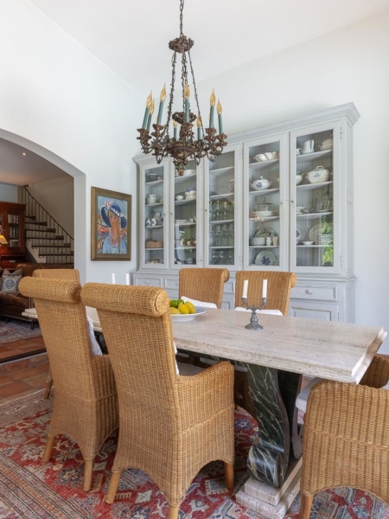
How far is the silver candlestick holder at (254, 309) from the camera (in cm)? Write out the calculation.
Endpoints: (262, 297), (262, 329)
Physical span ≈ 16.4 cm
Span in the image = 329 - 297 = 32 px
Focal length ≈ 360 px
Distance = focal length × physical span / span in the image = 360 × 16.4 / 32 = 184.5 cm
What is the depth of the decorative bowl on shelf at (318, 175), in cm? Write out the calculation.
Endpoints: (305, 175), (329, 175)
Physical span ≈ 22.7 cm
Span in the image = 329 - 305 = 24 px
Distance = focal length × physical span / span in the image = 360 × 22.7 / 24 = 340.5 cm
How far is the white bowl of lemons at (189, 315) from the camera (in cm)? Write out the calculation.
Endpoints: (171, 312), (204, 312)
Physical span ≈ 18.9 cm
Span in the image = 204 - 171 = 33 px
Distance = focal length × physical span / span in the image = 360 × 18.9 / 33 = 206.2 cm
